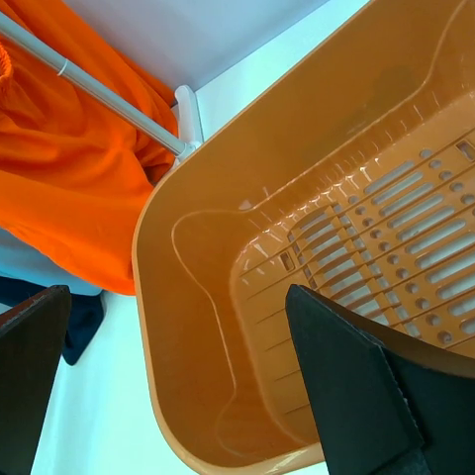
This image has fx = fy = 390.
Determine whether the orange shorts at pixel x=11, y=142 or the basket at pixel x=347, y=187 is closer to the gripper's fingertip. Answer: the basket
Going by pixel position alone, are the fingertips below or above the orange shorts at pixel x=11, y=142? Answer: below
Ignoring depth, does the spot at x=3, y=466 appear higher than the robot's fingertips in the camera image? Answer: no
